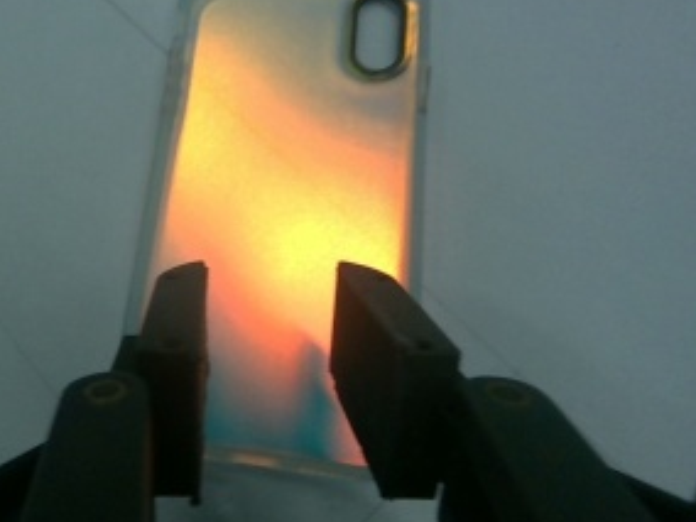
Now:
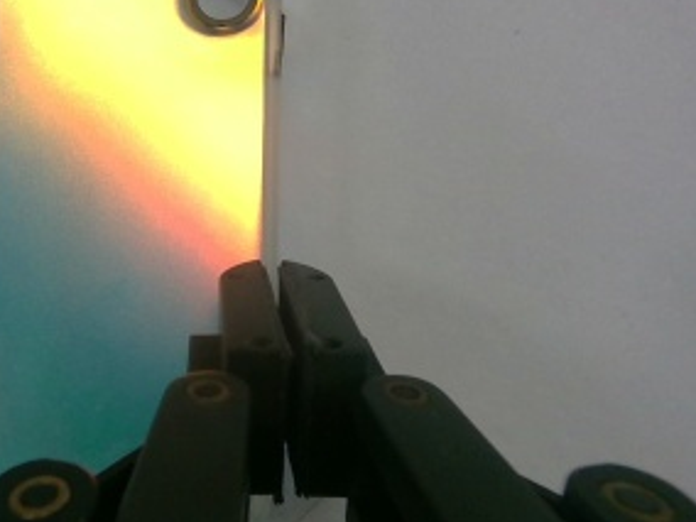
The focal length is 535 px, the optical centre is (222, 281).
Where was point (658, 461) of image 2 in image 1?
out of view
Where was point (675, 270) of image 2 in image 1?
out of view
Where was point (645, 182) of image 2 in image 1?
out of view
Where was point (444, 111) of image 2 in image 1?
[551, 111]
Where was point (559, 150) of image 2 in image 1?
[656, 150]
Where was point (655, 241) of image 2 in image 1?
out of view
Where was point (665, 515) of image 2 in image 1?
on the gripper
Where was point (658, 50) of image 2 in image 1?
out of view
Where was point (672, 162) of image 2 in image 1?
out of view
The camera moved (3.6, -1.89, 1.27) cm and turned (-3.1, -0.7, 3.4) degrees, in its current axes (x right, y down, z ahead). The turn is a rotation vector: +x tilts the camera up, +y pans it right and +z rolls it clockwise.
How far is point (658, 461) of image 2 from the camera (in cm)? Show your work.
In image 1: out of view, so can't triangulate
Depth ≈ 11.1 cm
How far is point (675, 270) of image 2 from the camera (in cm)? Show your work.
In image 1: out of view, so can't triangulate
Depth ≈ 11.8 cm
